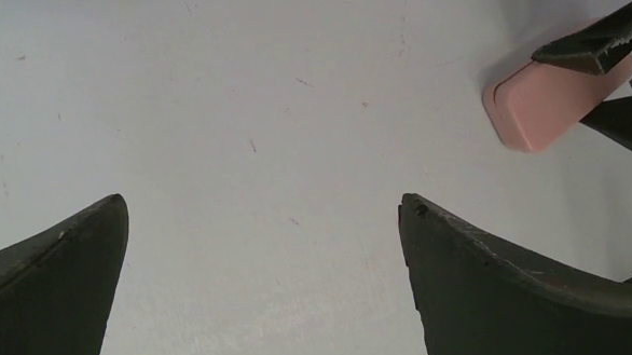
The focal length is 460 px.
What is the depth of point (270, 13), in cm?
37.2
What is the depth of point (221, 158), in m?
0.359
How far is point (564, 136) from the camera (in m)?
0.466
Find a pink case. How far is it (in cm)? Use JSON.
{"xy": [539, 103], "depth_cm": 41.7}
